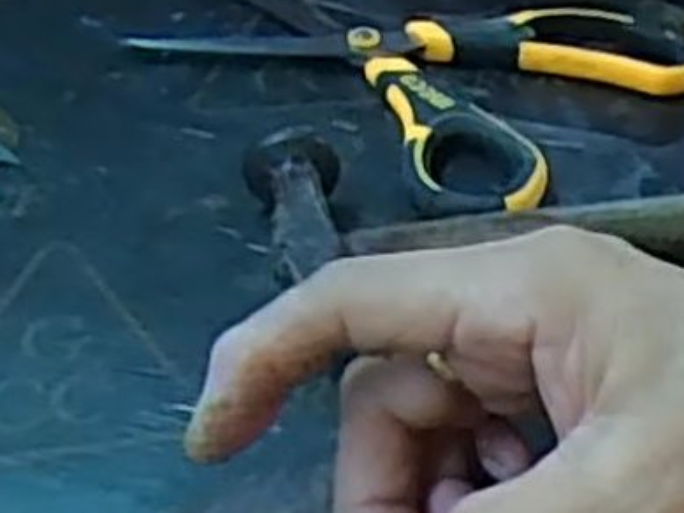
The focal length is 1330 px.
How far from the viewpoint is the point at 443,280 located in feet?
0.85

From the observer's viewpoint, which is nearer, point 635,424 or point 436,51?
point 635,424

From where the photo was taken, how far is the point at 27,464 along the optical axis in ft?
1.14

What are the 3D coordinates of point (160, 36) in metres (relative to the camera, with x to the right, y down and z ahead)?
(-0.065, -0.081, 0.499)

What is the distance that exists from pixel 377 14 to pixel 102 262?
17.1 centimetres

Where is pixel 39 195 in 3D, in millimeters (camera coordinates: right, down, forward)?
(-92, -19, 428)

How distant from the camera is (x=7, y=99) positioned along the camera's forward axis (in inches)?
18.48

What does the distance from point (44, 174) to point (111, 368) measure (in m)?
0.09

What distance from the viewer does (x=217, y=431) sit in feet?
0.88

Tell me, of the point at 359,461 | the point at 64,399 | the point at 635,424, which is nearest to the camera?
the point at 635,424

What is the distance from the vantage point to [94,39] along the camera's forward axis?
1.629ft

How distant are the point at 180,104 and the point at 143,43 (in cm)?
3.9

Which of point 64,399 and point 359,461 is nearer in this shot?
point 359,461

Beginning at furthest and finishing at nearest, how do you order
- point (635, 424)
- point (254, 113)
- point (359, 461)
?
point (254, 113), point (359, 461), point (635, 424)

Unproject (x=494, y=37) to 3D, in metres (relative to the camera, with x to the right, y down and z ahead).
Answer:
(0.057, -0.082, 0.489)

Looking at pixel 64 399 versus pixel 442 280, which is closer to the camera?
pixel 442 280

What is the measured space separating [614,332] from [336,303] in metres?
0.06

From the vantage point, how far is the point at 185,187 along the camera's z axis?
43.3 cm

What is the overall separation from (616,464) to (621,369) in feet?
0.06

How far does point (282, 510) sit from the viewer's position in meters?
0.31

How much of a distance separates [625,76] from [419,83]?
0.08 meters

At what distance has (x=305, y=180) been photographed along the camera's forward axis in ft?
1.30

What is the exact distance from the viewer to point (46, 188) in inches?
16.95
